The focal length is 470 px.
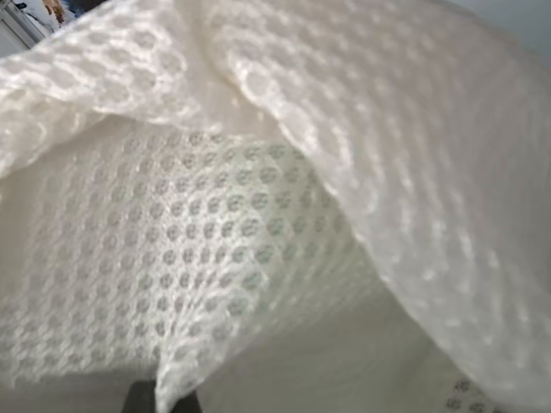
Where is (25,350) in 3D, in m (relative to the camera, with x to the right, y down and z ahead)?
(-0.050, 0.028, 0.091)

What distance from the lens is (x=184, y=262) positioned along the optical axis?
9.1 cm

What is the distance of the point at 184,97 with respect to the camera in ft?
0.227

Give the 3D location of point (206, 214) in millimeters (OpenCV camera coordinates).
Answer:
(-13, 1, 89)

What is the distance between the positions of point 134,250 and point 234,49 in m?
0.043

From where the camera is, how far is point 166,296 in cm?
9.3

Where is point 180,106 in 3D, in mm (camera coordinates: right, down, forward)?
(-15, -14, 70)

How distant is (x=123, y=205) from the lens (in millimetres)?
88

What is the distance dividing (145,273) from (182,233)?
0.011 meters

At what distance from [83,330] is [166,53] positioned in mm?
57

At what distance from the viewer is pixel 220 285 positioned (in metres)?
0.089

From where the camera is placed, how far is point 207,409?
0.307 feet

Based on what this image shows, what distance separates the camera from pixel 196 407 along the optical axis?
0.086 meters

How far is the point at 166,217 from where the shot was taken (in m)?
0.090

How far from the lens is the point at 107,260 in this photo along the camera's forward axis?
0.091 metres
